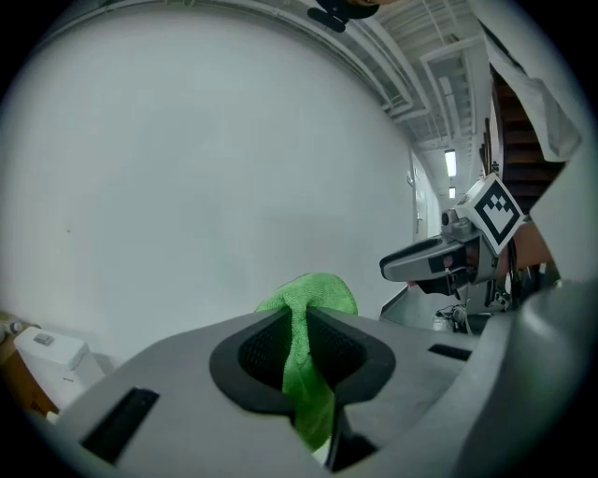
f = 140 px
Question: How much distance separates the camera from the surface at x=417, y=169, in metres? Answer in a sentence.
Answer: Along the camera's viewing axis, the surface at x=417, y=169 is 1.710 metres out.

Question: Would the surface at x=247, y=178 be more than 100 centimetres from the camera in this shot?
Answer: No.

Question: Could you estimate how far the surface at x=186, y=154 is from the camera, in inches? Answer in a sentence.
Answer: The camera is separated from the surface at x=186, y=154 by 13.5 inches.

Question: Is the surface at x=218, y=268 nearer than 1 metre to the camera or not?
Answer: Yes.

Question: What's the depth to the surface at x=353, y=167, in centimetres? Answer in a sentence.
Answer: The z-distance from the camera to the surface at x=353, y=167 is 78.3 centimetres.

